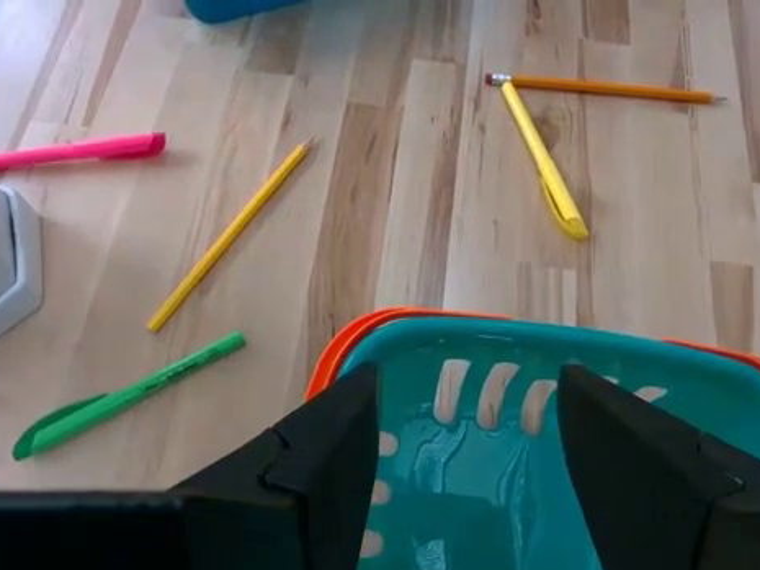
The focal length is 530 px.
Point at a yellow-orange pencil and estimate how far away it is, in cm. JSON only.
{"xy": [610, 89], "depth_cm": 41.4}
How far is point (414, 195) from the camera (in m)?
0.38
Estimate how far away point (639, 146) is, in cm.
40.0
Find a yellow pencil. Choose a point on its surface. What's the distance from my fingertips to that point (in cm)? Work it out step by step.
Where the fingertips would meet: pixel (479, 391), depth ≈ 11.0 cm
Yellow pencil: pixel (275, 180), depth ≈ 37.1 cm
Forward = object depth - fingertip depth = 37.1 - 11.0 = 26.1 cm
Right of the fingertips ≈ -11.9 cm
Down from the fingertips ≈ -10.2 cm
Straight-line distance = √(forward² + right² + down²) = √(26.1² + (-11.9)² + (-10.2)²) = 30.4 cm
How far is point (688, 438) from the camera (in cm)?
7.3
